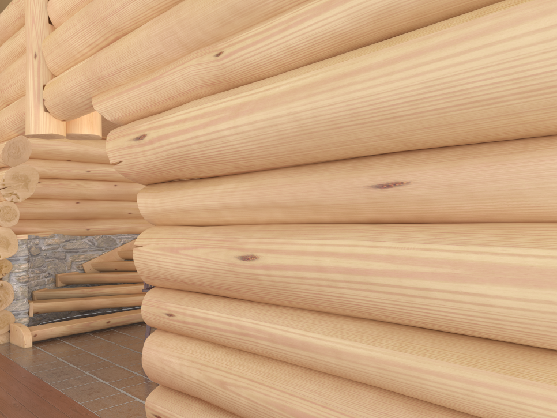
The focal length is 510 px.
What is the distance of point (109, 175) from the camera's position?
948 cm

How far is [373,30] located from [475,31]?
0.59 m

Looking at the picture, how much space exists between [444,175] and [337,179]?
0.58 m

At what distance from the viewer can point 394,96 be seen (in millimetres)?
2067

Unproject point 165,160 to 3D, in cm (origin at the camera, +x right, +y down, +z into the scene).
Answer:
(-76, -33, 346)

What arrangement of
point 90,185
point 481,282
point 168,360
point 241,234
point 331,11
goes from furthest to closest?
point 90,185, point 168,360, point 241,234, point 331,11, point 481,282

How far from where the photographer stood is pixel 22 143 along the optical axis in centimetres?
649

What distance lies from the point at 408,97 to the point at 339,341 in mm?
1130

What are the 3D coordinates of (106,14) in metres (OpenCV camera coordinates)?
(-1.42, -1.60, 4.24)

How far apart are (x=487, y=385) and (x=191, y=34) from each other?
2660 mm

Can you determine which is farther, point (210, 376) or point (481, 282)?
point (210, 376)

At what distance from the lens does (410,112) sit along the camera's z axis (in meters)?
2.05

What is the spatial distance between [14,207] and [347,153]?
6.14 m

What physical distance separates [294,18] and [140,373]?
4.35m

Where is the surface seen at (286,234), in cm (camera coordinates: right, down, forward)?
(4, 13, 267)

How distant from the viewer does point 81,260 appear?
9.20 meters

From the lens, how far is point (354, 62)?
2.26m

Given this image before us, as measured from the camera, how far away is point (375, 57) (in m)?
2.17

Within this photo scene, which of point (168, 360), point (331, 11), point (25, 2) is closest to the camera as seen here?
point (331, 11)

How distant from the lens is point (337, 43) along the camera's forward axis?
8.13 feet

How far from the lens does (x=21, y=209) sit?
8.44 meters

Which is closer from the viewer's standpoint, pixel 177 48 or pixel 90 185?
pixel 177 48

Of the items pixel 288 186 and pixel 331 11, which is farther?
pixel 288 186
